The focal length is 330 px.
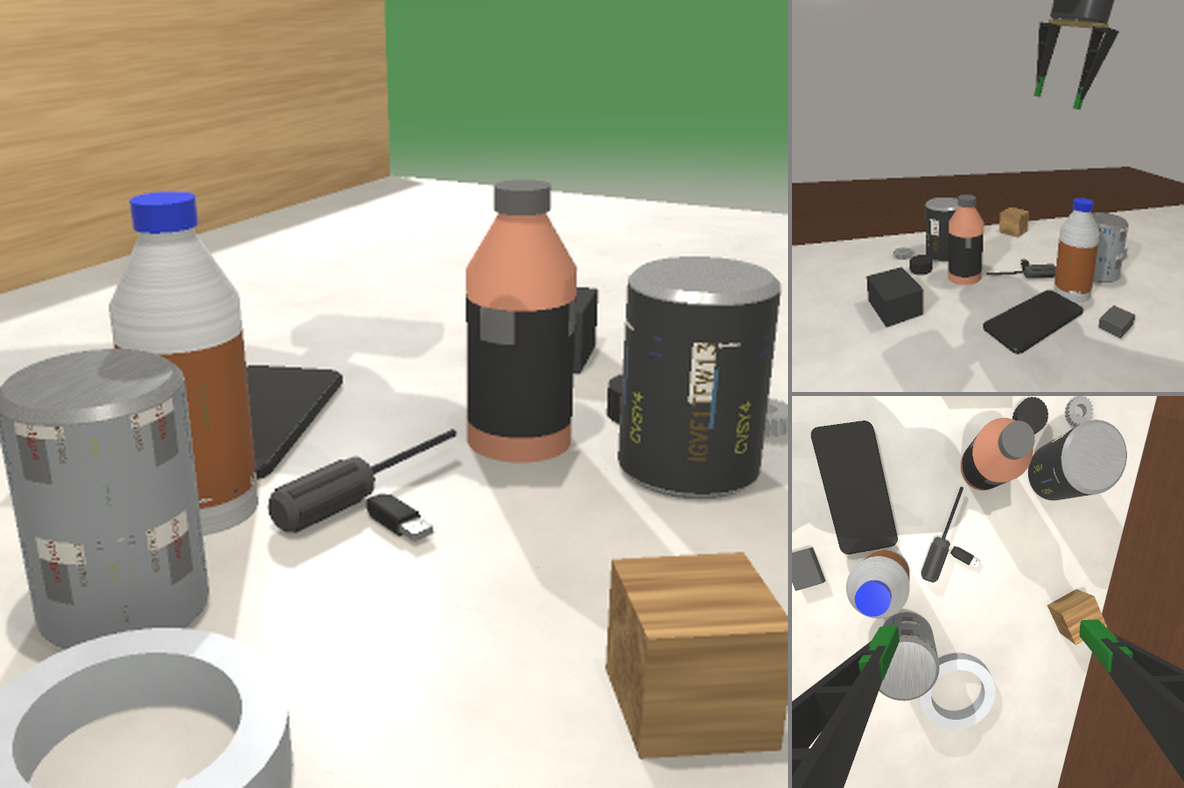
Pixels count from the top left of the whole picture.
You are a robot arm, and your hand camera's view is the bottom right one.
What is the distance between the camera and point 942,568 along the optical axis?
17.77 inches

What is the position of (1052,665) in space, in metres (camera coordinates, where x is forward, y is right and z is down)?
(0.519, 0.097, 0.113)

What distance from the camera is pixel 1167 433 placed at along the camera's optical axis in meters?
1.503

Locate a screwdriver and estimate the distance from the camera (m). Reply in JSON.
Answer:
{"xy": [938, 550], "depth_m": 0.423}

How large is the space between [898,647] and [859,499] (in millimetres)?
192

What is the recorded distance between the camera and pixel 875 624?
0.446m

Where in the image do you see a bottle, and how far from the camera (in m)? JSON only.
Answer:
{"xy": [876, 591], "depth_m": 0.280}

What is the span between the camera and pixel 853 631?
0.441m

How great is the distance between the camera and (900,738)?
0.487 metres

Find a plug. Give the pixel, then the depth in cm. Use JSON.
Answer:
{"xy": [965, 557], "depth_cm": 44.5}

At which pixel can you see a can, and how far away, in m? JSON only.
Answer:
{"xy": [911, 659], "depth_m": 0.353}

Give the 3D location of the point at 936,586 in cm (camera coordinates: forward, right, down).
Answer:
(45.4, -7.1, -0.8)

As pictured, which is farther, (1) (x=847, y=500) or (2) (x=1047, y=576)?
(2) (x=1047, y=576)

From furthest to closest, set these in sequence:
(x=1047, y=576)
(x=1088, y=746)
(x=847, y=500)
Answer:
1. (x=1088, y=746)
2. (x=1047, y=576)
3. (x=847, y=500)

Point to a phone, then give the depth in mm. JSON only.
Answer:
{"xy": [855, 486], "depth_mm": 399}

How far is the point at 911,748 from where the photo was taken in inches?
19.46

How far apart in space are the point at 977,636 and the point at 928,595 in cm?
9.2

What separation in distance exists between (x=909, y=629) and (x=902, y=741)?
0.213 m

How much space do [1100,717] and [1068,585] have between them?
146.0cm

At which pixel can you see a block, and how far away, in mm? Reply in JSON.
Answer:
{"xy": [804, 568], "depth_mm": 395}

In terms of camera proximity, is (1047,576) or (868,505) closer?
(868,505)

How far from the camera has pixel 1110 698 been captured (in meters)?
1.720

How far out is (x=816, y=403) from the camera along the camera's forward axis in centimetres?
37.9
